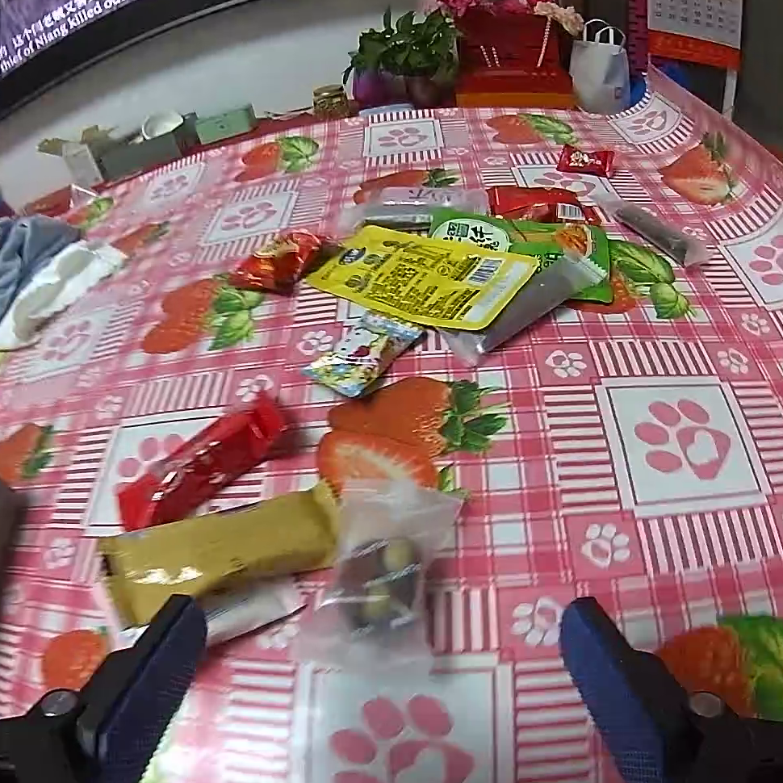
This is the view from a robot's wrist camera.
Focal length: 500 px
Prompt: Determine whether the red packet at (236, 441) is wider than 4 centimetres.
Response: no

Prompt: Of the yellow snack packet at (410, 278) and the red packet at (236, 441), which one is farther from the camera? Use a full sentence.
Response: Comparing how far the red packet at (236, 441) and the yellow snack packet at (410, 278) are from the camera, the farther is the yellow snack packet.

